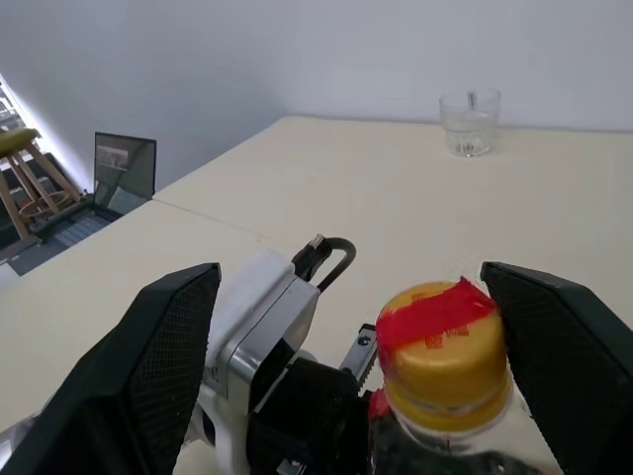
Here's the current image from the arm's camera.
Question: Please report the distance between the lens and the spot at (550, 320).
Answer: 0.073 m

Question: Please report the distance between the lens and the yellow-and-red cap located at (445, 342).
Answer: 0.089 m

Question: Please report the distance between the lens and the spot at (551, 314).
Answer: 0.073 m

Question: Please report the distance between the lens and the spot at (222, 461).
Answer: 0.159 m

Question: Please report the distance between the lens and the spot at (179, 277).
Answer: 0.085 m

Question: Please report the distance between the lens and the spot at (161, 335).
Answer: 0.066 m

